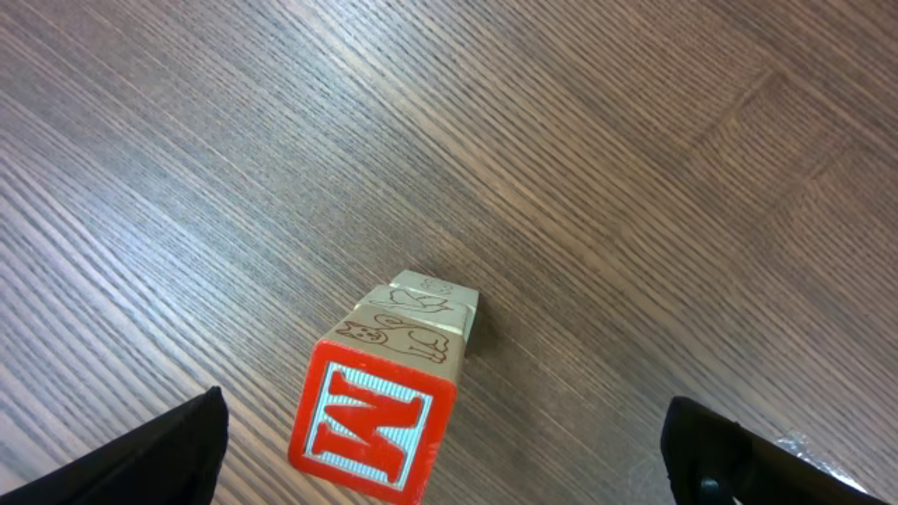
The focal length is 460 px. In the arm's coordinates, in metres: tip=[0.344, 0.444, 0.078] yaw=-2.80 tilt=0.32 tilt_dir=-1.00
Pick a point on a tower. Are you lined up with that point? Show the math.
Tower: pixel (386, 379)
Where the gripper would land: (443, 418)
Error right in the image: about -0.011 m
Error up in the image: about 0.010 m
Image right, in the arm's axes = (cos(yaw), sin(yaw)) = (cos(-2.80), sin(-2.80)) = (-0.942, -0.335)
Image up, in the arm's axes = (-sin(yaw), cos(yaw)) = (0.335, -0.942)
Move = error right * image right + error up * image up = -0.011 * (-0.942, -0.335) + 0.010 * (0.335, -0.942) = (0.014, -0.006) m
Target = tip + move = (0.344, 0.444) + (0.014, -0.006) = (0.358, 0.438) m
Distance to move = sqrt(0.014^2 + (-0.006)^2) = 0.015 m
Lined up (within 0.02 m)? 0.015 < 0.02, so yes
